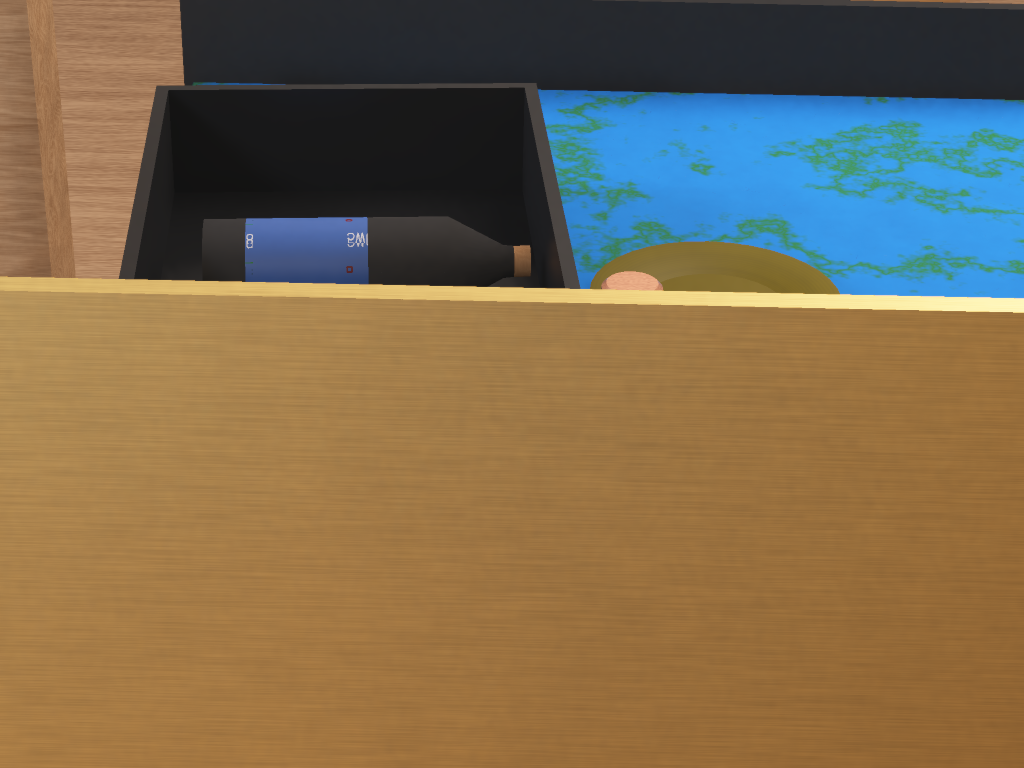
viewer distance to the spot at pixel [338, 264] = 6.8 ft
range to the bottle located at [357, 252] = 6.8 ft
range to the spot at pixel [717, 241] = 7.5 ft
